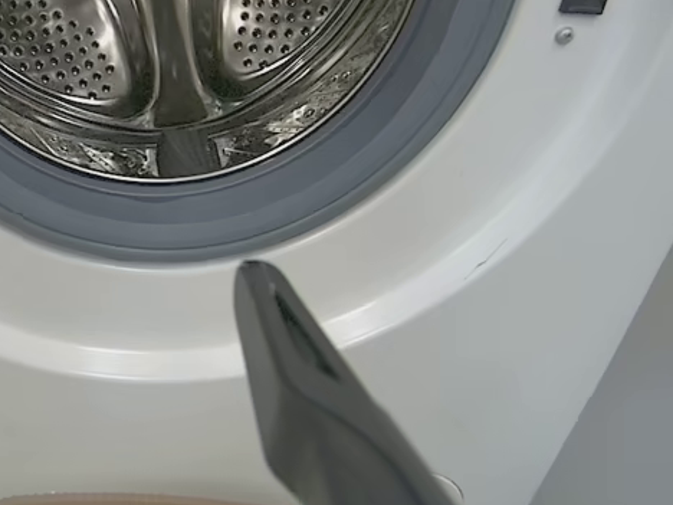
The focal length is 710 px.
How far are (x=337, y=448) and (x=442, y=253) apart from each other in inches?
14.29

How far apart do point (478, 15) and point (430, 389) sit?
0.770ft

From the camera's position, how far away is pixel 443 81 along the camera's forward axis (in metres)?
0.38

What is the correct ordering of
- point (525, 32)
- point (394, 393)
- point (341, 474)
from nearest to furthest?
point (341, 474) → point (525, 32) → point (394, 393)

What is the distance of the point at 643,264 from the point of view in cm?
46.7

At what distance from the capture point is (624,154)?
416 millimetres

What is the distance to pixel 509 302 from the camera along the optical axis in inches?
18.17

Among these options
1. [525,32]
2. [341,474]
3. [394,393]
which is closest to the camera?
[341,474]

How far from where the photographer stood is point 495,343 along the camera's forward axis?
0.48 m

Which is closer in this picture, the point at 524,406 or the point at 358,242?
the point at 358,242

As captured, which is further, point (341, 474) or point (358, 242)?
point (358, 242)

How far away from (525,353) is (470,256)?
8.2cm

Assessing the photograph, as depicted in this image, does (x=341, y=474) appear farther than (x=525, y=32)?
No

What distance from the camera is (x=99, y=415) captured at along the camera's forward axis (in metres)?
0.44

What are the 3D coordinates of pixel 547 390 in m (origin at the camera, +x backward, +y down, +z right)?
(-0.516, 0.085, 0.125)

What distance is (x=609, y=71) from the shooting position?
0.40 metres

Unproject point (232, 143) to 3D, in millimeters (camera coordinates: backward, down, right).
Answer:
(-396, -59, -56)

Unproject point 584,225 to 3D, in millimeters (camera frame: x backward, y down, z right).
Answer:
(-439, -16, 128)

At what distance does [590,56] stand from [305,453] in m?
0.35

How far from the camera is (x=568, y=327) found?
0.48 meters

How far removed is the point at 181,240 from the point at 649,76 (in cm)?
24.8

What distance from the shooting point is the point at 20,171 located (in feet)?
1.15

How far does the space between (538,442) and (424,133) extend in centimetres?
25.4
